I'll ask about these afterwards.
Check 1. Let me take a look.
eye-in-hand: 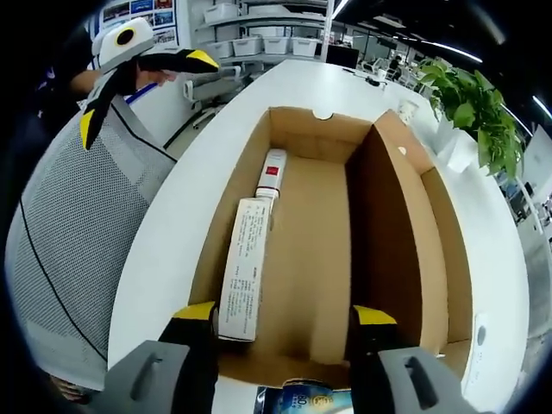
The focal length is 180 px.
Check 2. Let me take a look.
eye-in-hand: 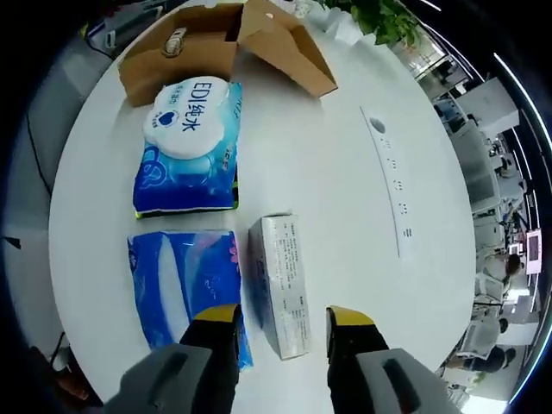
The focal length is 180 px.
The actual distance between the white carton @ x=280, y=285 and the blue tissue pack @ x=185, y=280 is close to seven centimetres.
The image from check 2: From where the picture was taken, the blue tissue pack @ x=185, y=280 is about eleven centimetres away.
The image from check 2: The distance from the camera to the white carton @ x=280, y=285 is twelve centimetres.
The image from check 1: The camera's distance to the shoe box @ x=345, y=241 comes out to twenty-one centimetres.
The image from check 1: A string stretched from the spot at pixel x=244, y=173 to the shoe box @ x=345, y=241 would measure fourteen centimetres.
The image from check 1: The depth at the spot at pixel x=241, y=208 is fifteen centimetres.
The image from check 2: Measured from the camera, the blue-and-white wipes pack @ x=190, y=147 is eleven centimetres away.
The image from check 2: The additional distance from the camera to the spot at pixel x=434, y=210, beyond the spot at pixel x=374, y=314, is nine centimetres.
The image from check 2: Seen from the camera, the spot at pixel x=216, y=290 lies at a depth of twelve centimetres.
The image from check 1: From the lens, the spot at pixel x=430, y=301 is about ten centimetres away.
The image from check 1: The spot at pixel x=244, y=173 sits seventeen centimetres from the camera.
